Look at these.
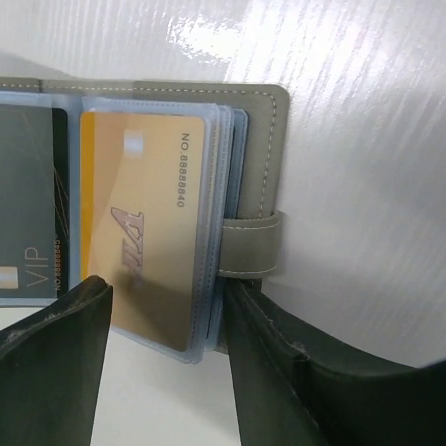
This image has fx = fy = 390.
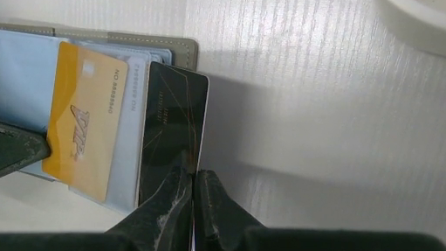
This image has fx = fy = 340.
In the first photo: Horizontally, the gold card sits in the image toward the left.
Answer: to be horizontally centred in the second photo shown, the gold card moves right.
